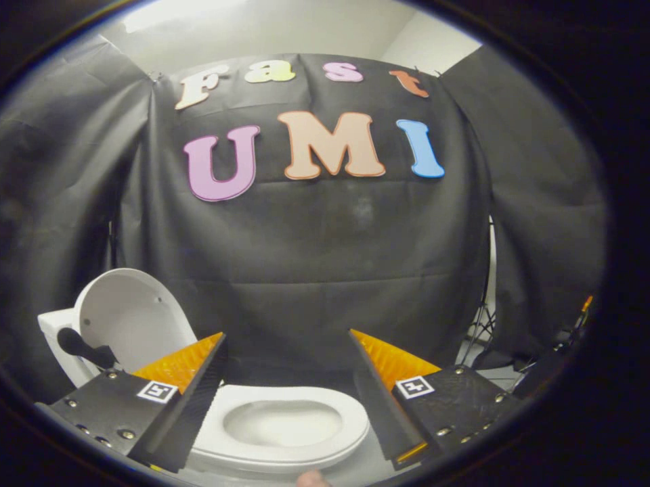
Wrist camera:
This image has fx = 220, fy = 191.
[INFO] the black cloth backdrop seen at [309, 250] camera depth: 75.5 cm
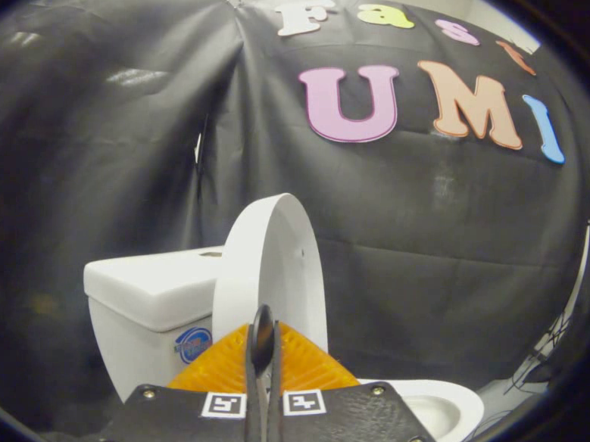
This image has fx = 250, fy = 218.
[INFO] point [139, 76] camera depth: 45.6 cm
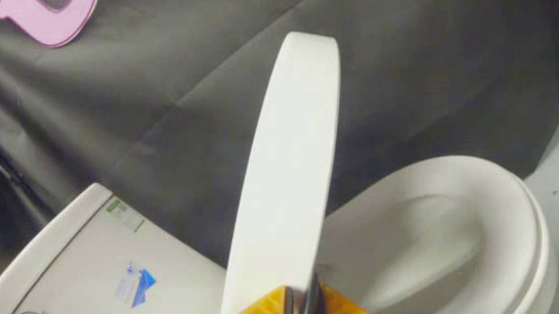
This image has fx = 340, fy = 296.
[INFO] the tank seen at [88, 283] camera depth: 36.3 cm
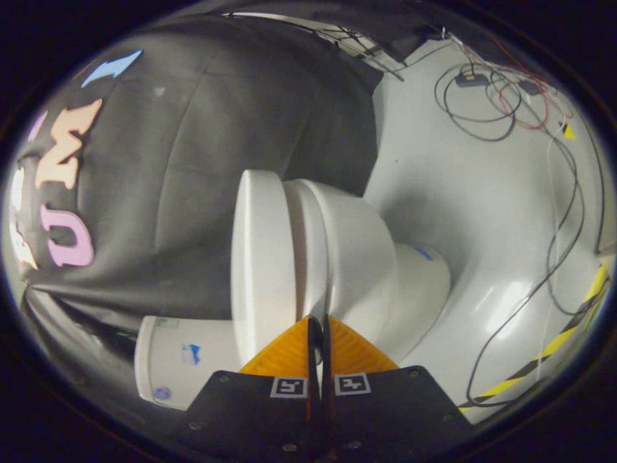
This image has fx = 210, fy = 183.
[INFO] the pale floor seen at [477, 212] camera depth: 31.0 cm
